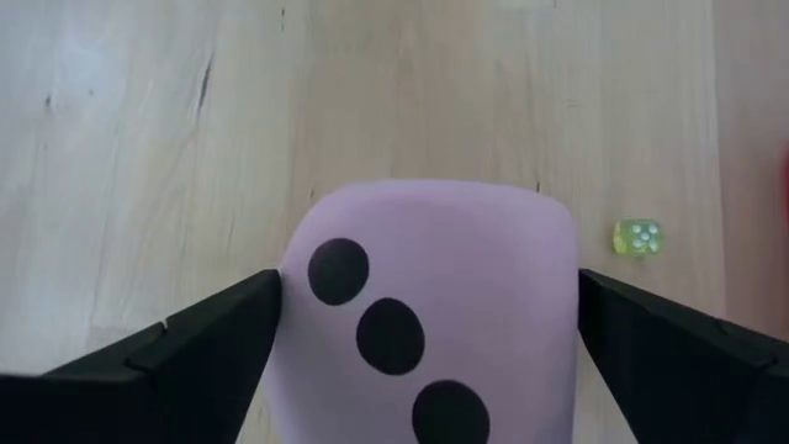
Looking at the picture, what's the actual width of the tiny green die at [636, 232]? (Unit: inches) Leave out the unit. 0.7
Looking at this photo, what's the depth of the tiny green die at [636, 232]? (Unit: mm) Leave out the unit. 162
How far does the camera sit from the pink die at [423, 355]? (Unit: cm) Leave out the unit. 9.8
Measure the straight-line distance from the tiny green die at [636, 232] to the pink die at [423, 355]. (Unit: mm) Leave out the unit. 116
